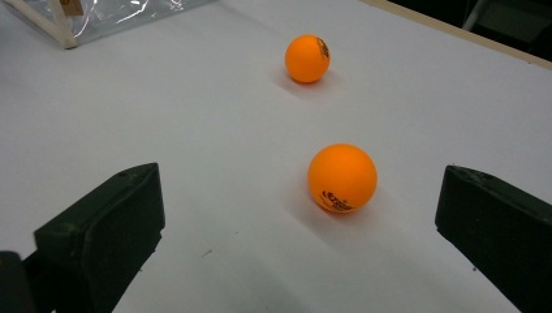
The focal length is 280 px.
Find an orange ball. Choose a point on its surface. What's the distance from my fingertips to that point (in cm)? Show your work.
Where the fingertips would meet: at (297, 172), depth ≈ 11.2 cm
Orange ball: at (307, 54), depth ≈ 23.4 cm
Forward = object depth - fingertip depth = 23.4 - 11.2 = 12.2 cm
Right of the fingertips ≈ 1.8 cm
Down from the fingertips ≈ -9.1 cm
Total distance = sqrt(forward^2 + right^2 + down^2) = sqrt(12.2^2 + 1.8^2 + (-9.1)^2) = 15.3 cm
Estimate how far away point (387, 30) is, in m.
0.345
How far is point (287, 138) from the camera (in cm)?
21.2
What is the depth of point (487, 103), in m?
0.260
